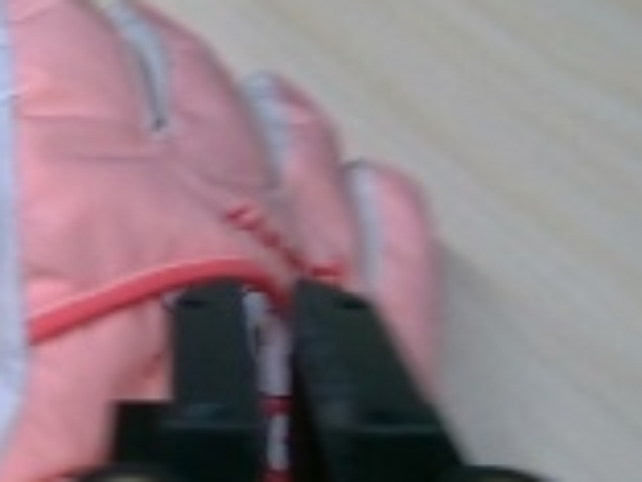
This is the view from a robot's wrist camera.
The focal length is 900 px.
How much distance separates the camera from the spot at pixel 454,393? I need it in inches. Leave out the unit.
9.1
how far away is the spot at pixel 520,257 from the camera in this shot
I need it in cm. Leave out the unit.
25.7
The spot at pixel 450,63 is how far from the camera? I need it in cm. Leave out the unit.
29.7
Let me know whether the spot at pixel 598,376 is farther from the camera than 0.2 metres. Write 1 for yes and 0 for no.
1
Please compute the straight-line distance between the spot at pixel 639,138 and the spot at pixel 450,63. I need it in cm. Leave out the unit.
6.0
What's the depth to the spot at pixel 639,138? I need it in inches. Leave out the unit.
11.1
